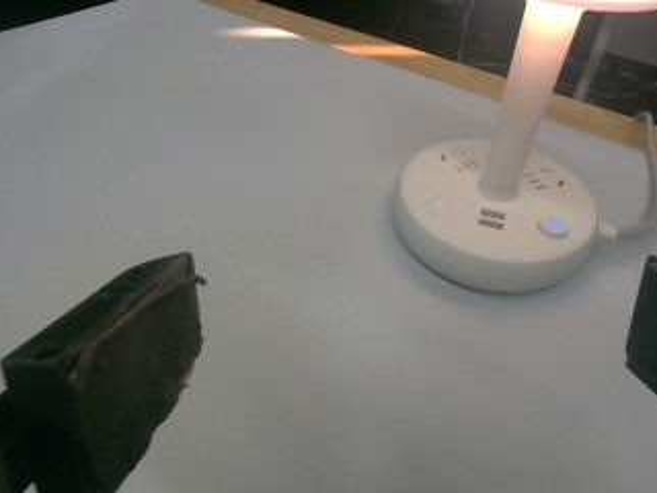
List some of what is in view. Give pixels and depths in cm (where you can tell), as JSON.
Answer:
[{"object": "cord", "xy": [655, 185]}, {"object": "blue-lit button", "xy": [553, 229], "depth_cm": 22.9}]

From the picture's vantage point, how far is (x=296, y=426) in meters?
0.193

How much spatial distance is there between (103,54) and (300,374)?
39.5 centimetres

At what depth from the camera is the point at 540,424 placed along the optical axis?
189 mm

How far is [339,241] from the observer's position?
0.883 ft

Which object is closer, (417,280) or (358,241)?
(417,280)

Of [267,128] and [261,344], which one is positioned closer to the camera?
[261,344]

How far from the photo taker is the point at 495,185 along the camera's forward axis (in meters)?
0.243

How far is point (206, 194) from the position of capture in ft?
0.990

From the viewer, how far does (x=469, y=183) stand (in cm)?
25.9

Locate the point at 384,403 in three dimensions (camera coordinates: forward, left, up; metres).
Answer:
(0.198, -0.025, -0.070)

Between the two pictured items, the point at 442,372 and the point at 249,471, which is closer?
the point at 249,471

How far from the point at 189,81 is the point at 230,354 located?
28.8cm

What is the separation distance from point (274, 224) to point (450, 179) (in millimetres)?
111

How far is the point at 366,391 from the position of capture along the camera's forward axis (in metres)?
0.202

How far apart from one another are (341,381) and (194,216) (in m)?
0.144

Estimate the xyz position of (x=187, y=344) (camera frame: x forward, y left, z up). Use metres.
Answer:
(0.080, 0.024, -0.017)

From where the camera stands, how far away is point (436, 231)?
0.234 metres
